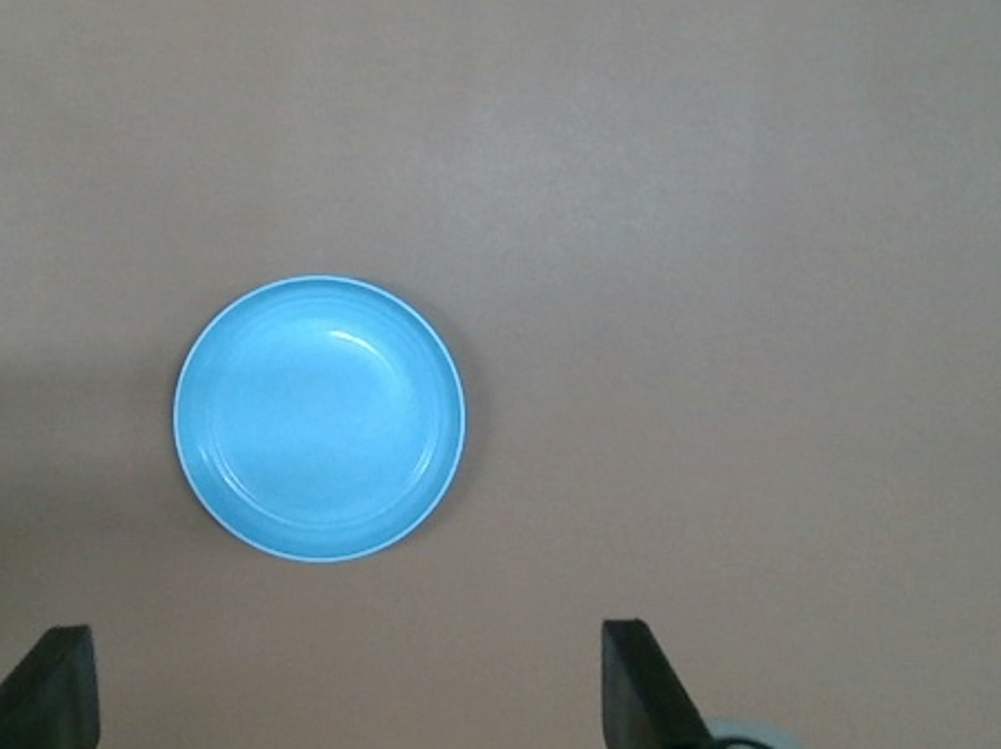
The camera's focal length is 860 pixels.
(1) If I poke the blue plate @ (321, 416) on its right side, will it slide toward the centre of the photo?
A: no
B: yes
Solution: A
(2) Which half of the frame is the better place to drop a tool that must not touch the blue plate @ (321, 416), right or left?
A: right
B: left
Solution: A
